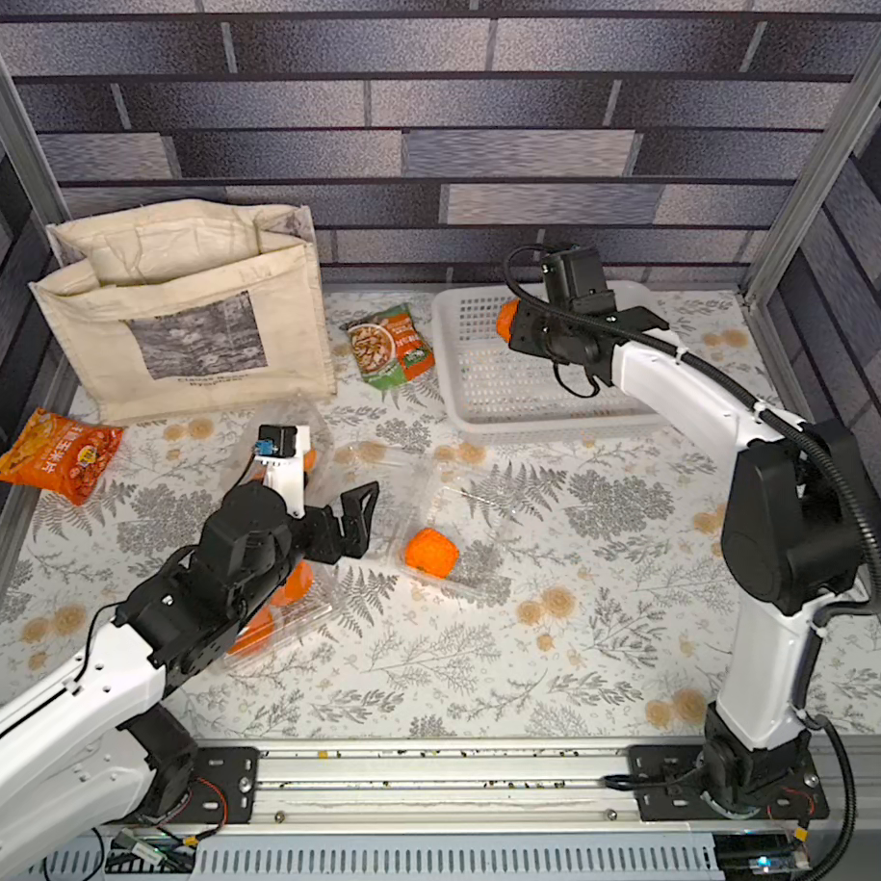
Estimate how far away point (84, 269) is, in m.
0.87
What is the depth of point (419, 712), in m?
0.81
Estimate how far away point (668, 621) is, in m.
0.87
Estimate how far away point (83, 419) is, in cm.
106.4
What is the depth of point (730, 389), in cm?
58.6
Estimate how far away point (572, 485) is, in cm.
99.2
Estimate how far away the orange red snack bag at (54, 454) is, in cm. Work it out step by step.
True span ≈ 10.6 cm
Edge pixels: (43, 489), (65, 418)
Span in the image = √((65 - 43)² + (489 - 418)²) = 74 px
Focal length ≈ 700 px
Depth = focal length · true span / span in the image = 700 · 10.6 / 74 = 100.3 cm
